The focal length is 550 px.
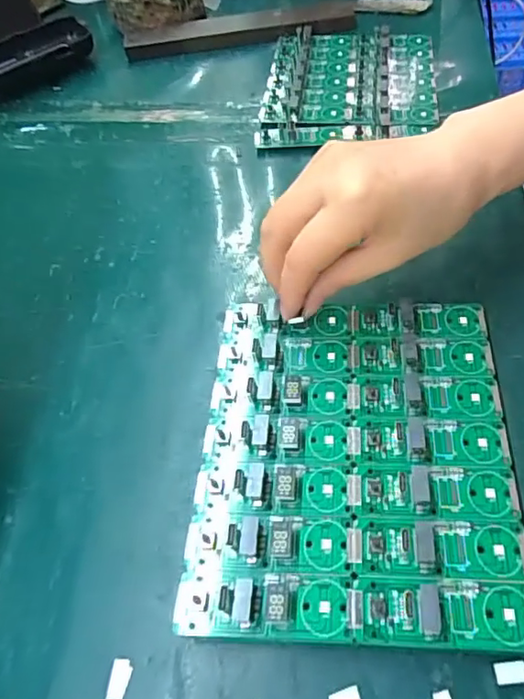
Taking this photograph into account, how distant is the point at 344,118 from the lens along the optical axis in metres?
0.390

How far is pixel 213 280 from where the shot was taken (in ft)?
1.109

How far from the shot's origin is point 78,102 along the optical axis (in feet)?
1.467

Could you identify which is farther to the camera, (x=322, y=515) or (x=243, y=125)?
(x=243, y=125)

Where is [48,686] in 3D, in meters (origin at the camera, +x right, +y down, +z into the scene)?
(-0.081, 0.127, 0.249)

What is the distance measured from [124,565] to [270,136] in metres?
0.283

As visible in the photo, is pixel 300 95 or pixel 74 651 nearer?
pixel 74 651

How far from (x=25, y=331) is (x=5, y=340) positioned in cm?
1.2

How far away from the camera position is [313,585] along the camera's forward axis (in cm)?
23.5

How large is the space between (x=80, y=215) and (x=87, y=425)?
15.7cm

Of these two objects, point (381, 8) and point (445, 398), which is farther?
point (381, 8)

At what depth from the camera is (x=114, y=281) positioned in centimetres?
34.7

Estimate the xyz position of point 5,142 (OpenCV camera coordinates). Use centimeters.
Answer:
(-20.2, -16.6, 43.1)

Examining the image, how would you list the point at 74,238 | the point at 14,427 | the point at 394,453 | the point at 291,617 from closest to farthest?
the point at 291,617 < the point at 394,453 < the point at 14,427 < the point at 74,238

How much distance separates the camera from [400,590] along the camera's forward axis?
0.229 metres

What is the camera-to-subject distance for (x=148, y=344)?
32.1 centimetres

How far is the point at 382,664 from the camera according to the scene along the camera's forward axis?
23.4 centimetres

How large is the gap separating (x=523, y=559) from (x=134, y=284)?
0.250 meters

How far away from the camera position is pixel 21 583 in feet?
0.881

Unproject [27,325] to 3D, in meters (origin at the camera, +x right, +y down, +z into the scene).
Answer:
(-0.138, -0.017, 0.341)

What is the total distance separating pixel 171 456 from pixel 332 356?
3.65 inches

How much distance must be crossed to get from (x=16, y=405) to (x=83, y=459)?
2.12 inches

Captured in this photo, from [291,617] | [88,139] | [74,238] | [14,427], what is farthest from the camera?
[88,139]
